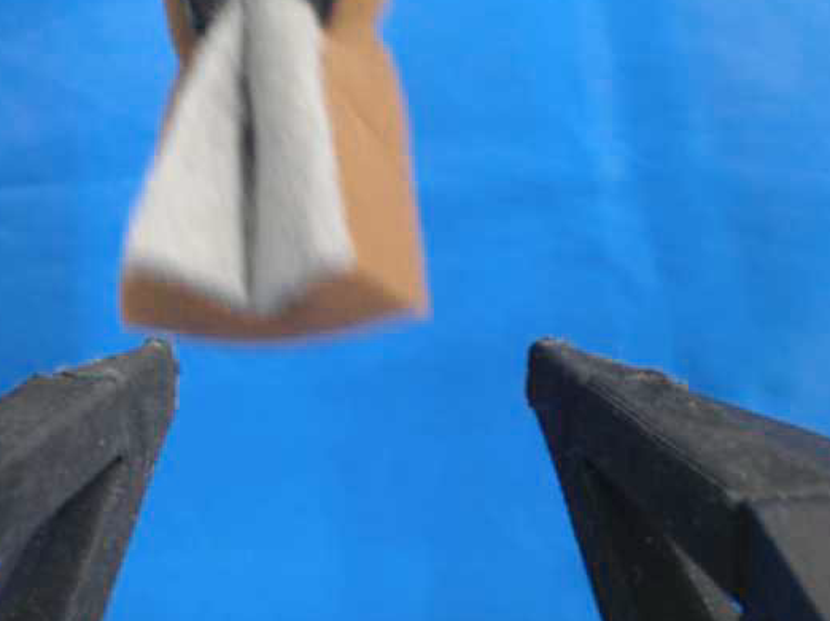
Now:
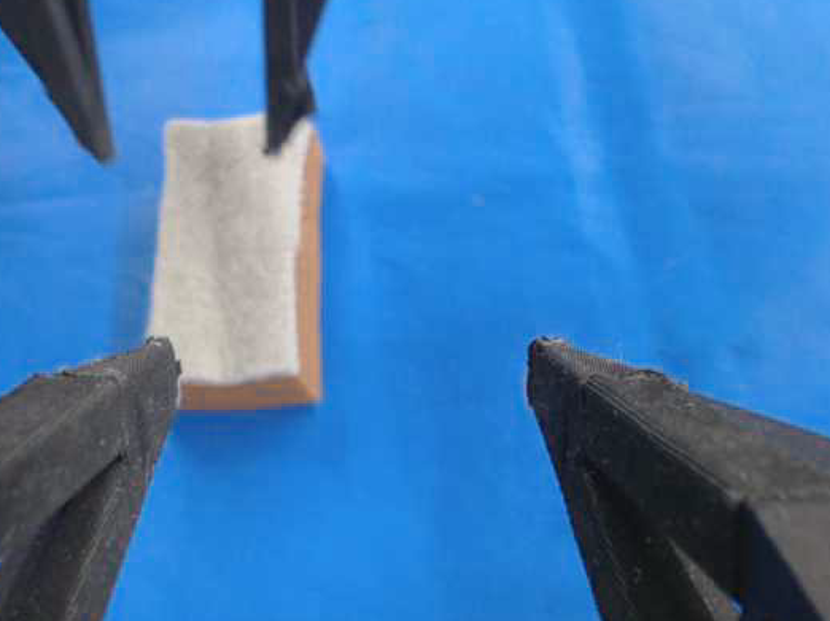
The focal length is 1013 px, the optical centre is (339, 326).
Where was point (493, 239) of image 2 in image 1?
[502, 246]
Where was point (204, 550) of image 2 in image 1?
[186, 582]
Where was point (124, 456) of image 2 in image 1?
on the gripper
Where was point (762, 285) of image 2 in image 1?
[790, 308]
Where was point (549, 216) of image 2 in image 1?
[563, 223]
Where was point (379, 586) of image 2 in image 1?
out of view
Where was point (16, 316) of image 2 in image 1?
out of view
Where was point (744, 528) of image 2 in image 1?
on the gripper
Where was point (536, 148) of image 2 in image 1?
[551, 145]
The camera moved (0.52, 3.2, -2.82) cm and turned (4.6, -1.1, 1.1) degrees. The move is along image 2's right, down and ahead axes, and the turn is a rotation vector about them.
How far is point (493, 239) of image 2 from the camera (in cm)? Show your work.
Same point in image 1: (502, 246)
Lens distortion: small
Without the rotation = (502, 246) rotated by (-4.6, 1.1, -1.1) degrees = (521, 324)
Disparity in y = 324 - 239 = 85 px
Pixels from centre = 324 - 326 = -2 px
Depth = (focal length · move down - pixels from centre · move ahead) / disparity = (1013 · 3.2 - (-2) · (-2.82)) / 85 = (3241.6 - 5.64) / 85 = 3235.96 / 85 = 38.1 cm
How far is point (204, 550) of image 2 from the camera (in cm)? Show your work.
Same point in image 1: (186, 582)
Lens distortion: small
Without the rotation = (186, 582) rotated by (-4.6, 1.1, -1.1) degrees = (208, 672)
Disparity in y = 672 - 550 = 122 px
Pixels from centre = 672 - 326 = 346 px
Depth = (focal length · move down - pixels from centre · move ahead) / disparity = (1013 · 3.2 - 346 · (-2.82)) / 122 = (3241.6 - (-975.72)) / 122 = 4217.32 / 122 = 34.6 cm
